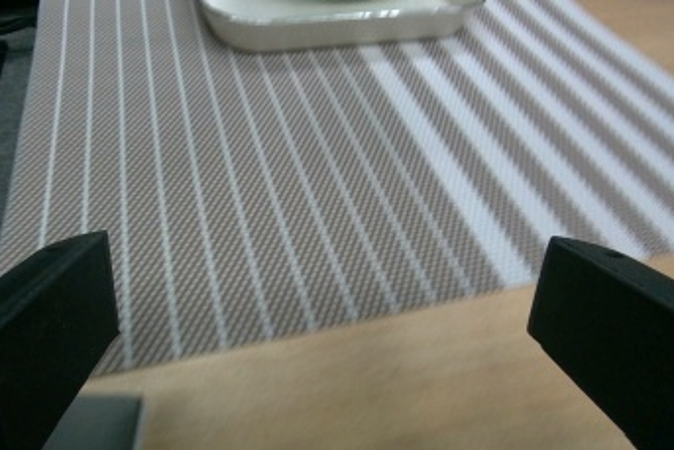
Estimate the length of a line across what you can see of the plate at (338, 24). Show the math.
True size ≈ 12.8 cm
Opposite edges: (209, 25), (462, 25)
Size in pixels = 462 − 209 = 253 px
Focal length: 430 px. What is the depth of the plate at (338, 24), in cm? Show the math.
Depth = focal length × true size / size in pixels = 430 × 12.8 / 253 = 21.8 cm
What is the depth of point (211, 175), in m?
0.16
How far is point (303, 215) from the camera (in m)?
0.15
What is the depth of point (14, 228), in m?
0.14
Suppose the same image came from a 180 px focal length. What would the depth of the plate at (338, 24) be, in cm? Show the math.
Depth = focal length × true size / size in pixels = 180 × 12.8 / 253 = 9.1 cm
